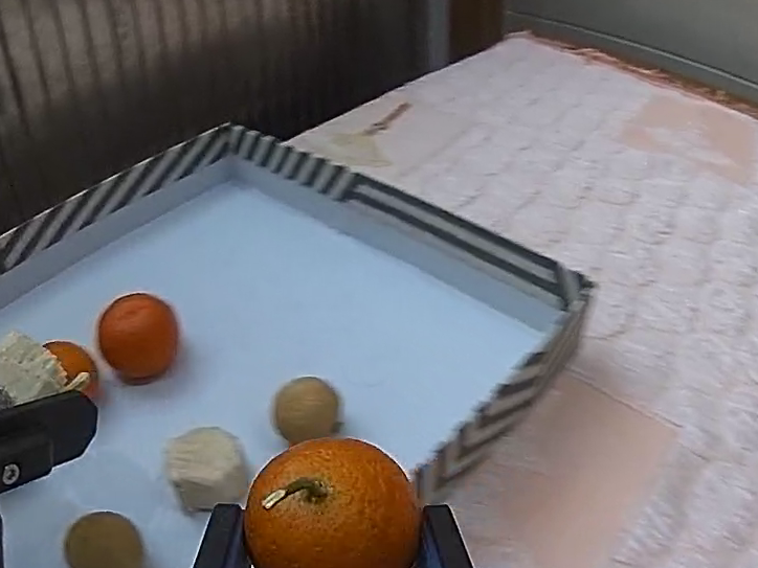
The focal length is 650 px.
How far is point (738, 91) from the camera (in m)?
0.560
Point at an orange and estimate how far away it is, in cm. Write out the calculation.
Position in the image: (328, 508)
Edges: (244, 526), (418, 526)
Apparent span = 418 - 244 = 174 px
Physical span ≈ 3.0 cm
Depth = focal length × physical span / apparent span = 650 × 3.0 / 174 = 11.2 cm
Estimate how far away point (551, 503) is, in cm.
20.6
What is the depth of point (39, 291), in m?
0.303
